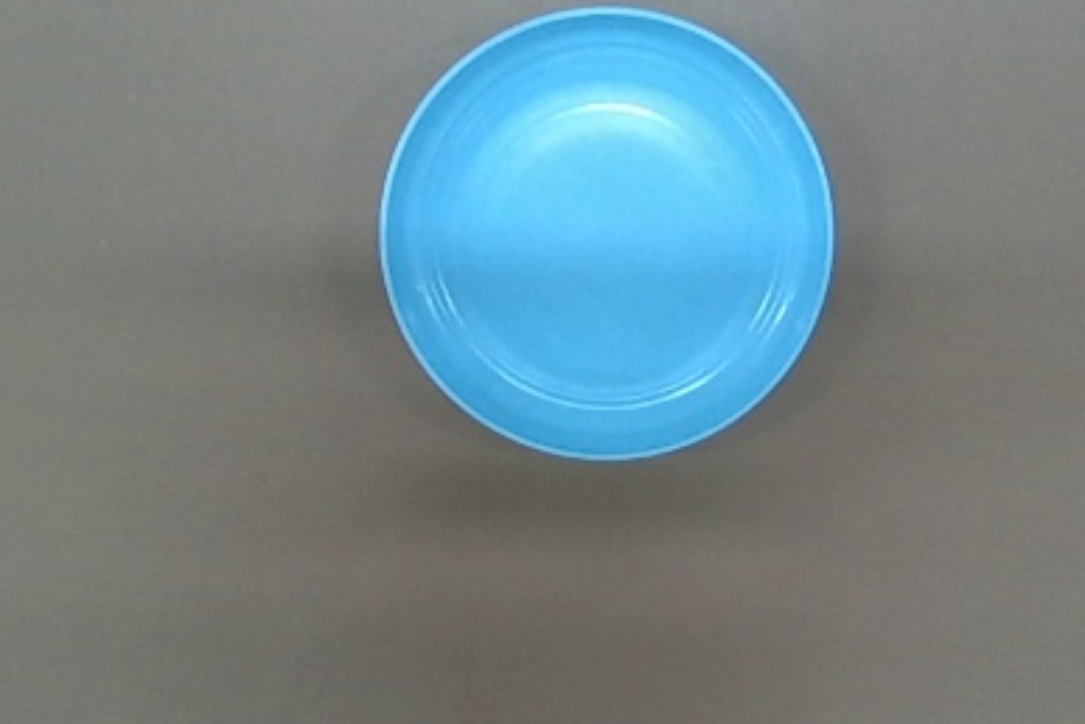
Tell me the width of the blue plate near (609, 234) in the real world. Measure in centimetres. 19.8 cm
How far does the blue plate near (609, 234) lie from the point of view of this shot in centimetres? 49.2 cm
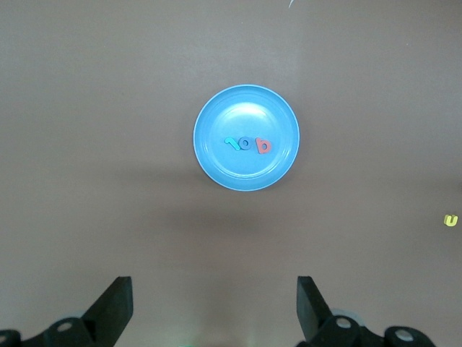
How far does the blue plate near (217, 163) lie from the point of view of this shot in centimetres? 54.2 cm
